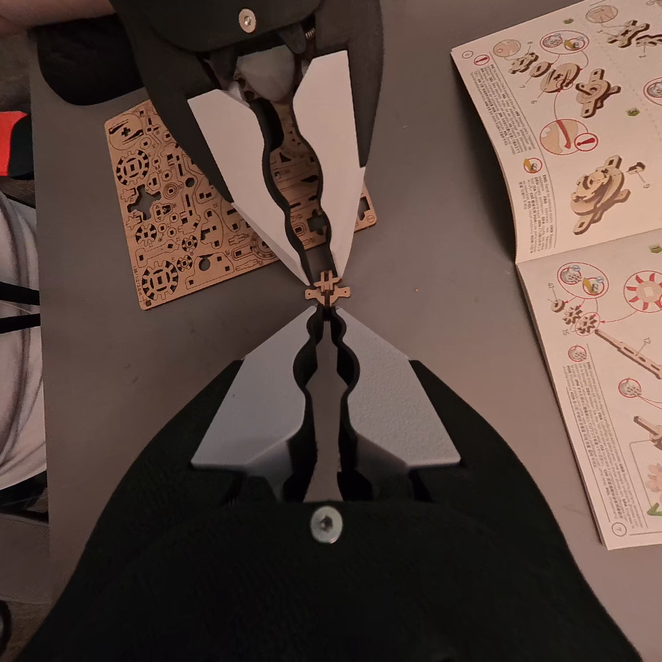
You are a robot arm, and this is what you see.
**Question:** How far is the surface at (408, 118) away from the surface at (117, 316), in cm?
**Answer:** Around 25.0 cm.

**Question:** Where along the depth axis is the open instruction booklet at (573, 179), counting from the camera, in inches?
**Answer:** Looks like 5.7 in.

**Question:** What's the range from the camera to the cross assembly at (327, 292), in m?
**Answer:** 0.176 m or so.

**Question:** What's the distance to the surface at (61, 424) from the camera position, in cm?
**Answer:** It's roughly 21.0 cm from the lens.

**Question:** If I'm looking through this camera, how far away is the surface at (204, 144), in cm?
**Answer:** The camera is 12.2 cm from the surface at (204, 144).

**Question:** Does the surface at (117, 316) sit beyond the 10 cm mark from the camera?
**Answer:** Yes

